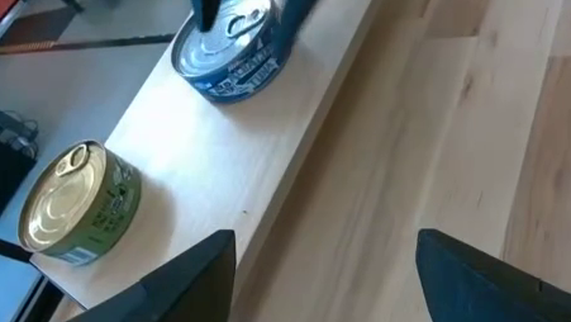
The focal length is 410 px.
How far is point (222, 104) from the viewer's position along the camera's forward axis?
0.30m

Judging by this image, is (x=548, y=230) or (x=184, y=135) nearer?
(x=548, y=230)

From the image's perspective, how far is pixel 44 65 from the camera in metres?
3.33

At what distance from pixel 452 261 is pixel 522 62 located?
21.3 centimetres

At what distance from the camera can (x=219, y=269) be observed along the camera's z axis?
0.09 meters

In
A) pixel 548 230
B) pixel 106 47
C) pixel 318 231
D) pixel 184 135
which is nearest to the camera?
pixel 548 230

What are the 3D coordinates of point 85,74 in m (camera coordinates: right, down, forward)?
(-1.380, -0.597, 2.873)

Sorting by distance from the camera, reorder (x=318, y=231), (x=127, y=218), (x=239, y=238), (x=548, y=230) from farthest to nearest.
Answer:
(x=127, y=218), (x=318, y=231), (x=239, y=238), (x=548, y=230)

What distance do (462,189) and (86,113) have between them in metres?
2.70

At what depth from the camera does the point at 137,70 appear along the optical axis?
2507mm

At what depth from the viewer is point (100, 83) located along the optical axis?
8.790ft

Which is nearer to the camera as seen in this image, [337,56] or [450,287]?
[450,287]

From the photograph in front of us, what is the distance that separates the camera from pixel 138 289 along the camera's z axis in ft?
0.23

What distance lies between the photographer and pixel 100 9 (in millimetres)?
3337

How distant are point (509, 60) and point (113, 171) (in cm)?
26.8

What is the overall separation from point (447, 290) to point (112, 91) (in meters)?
2.73

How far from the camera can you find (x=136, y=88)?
2.40m

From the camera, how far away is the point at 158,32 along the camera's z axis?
8.619ft

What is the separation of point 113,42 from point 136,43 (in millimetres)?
311

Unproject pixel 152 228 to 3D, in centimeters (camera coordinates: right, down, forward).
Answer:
(-8.8, 4.5, 27.2)

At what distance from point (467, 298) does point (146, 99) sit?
33.4 centimetres

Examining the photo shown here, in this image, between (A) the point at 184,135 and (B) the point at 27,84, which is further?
(B) the point at 27,84

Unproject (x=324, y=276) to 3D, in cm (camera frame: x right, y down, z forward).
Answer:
(2.3, 6.9, 24.2)
